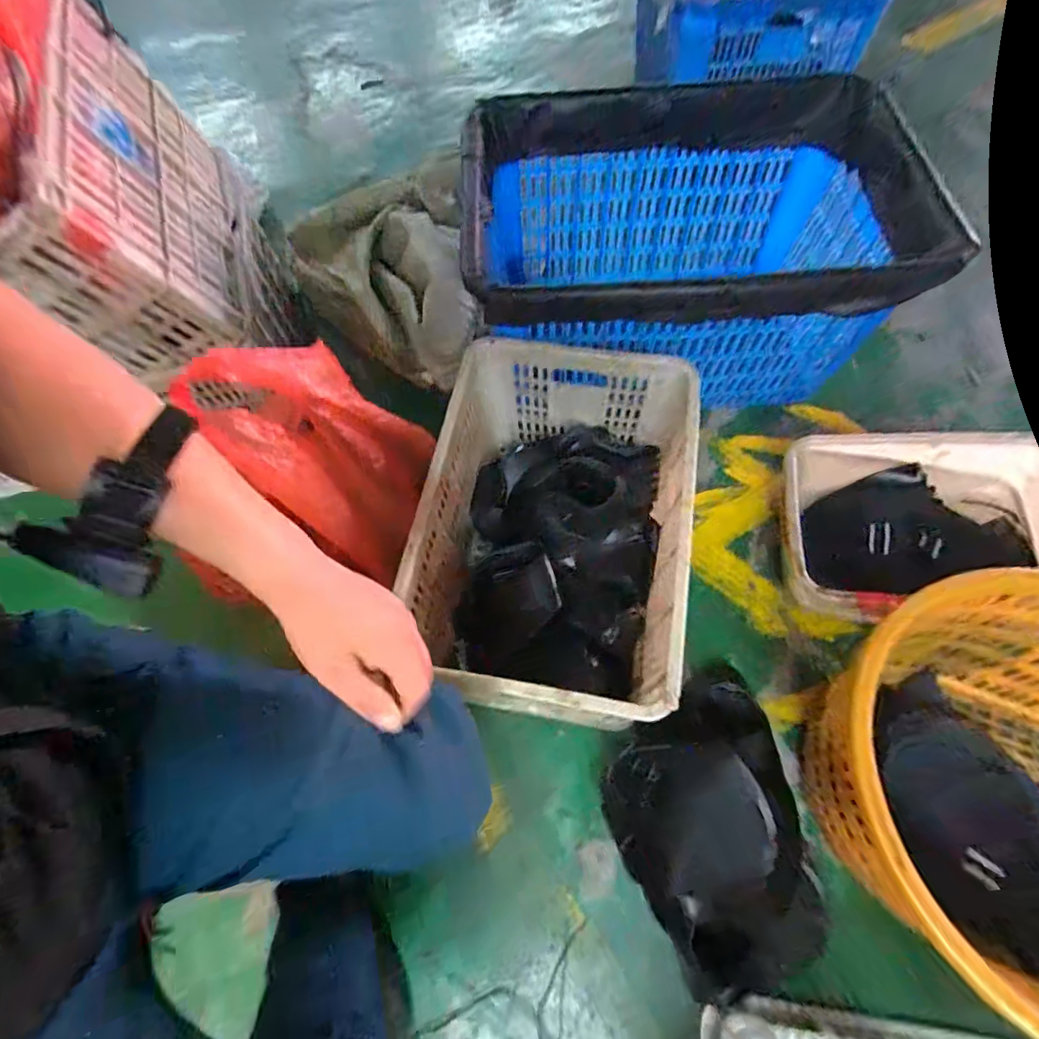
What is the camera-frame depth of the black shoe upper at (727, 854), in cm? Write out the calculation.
Edges: (692, 673), (799, 973)
Physical span across the view ≈ 45.0 cm
Span in the image = √((799 - 692)² + (973 - 673)²) = 319 px
Focal length ≈ 520 px
Distance = focal length · physical span / span in the image = 520 · 45.0 / 319 = 73.4 cm
